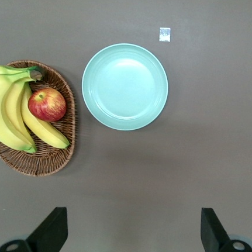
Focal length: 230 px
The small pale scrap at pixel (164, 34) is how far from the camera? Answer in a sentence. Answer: The small pale scrap at pixel (164, 34) appears at a camera distance of 50.7 cm.
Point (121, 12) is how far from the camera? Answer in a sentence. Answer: Point (121, 12) appears at a camera distance of 50.9 cm.
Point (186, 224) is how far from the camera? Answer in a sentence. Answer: Point (186, 224) appears at a camera distance of 61.3 cm.
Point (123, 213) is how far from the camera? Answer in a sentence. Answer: Point (123, 213) appears at a camera distance of 62.6 cm.
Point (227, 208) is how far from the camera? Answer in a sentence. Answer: Point (227, 208) appears at a camera distance of 58.7 cm.
